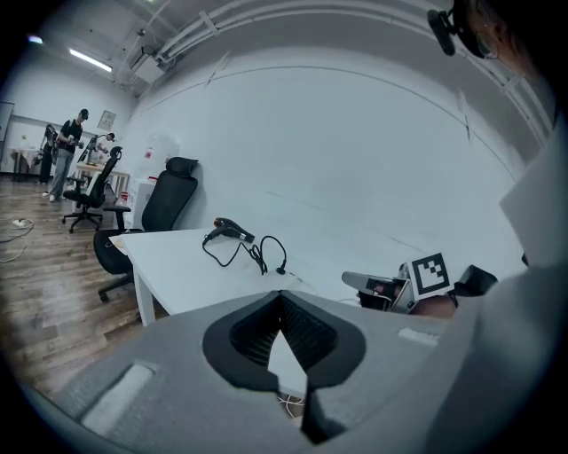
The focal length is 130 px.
Question: Depth-wise, which is further back, the spot at x=215, y=244 or the spot at x=191, y=257?
A) the spot at x=191, y=257
B) the spot at x=215, y=244
Answer: B

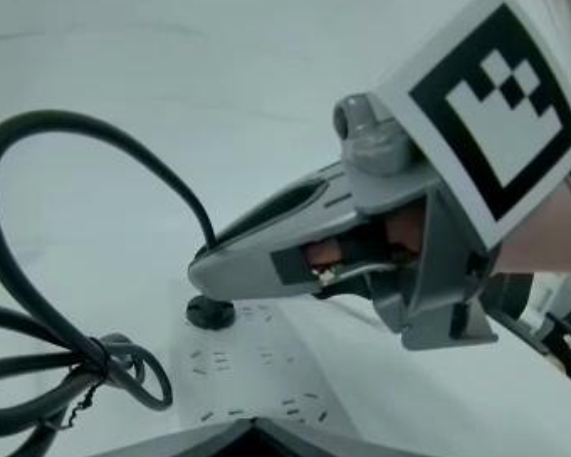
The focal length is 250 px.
Question: Depth-wise, which is further back, the spot at x=460, y=274 or the spot at x=49, y=279?
A) the spot at x=49, y=279
B) the spot at x=460, y=274
Answer: A

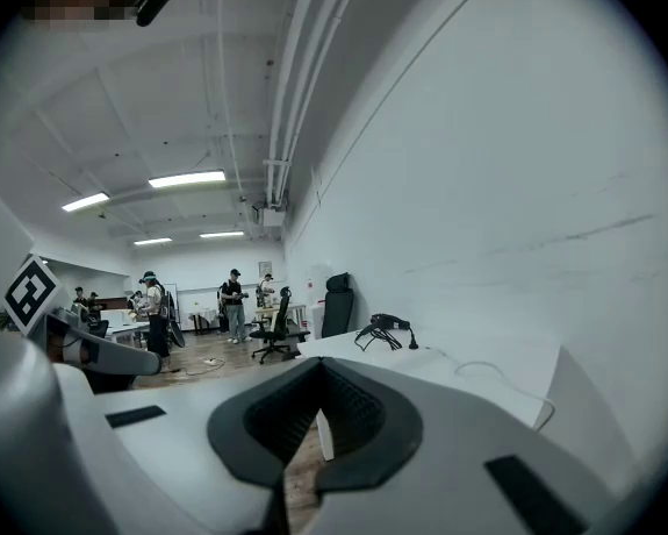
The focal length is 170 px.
Question: Depth-wise, which is further back, the spot at x=179, y=350 or the spot at x=331, y=182?
A) the spot at x=179, y=350
B) the spot at x=331, y=182
Answer: A

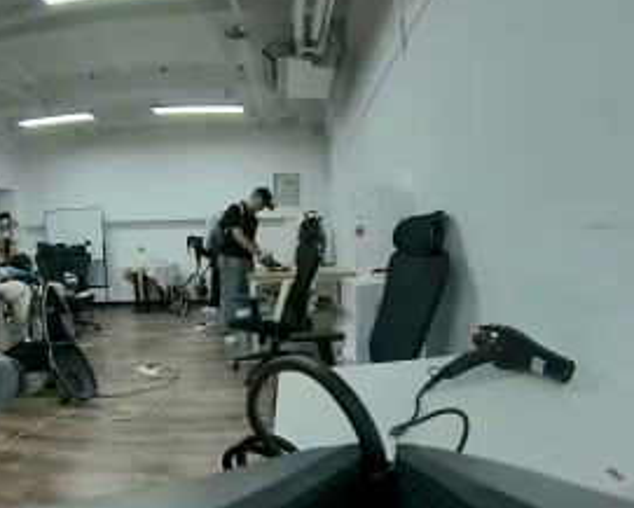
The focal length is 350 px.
Question: Depth-wise, which is further back, the spot at x=513, y=445 or the spot at x=504, y=307?
A) the spot at x=504, y=307
B) the spot at x=513, y=445
Answer: A

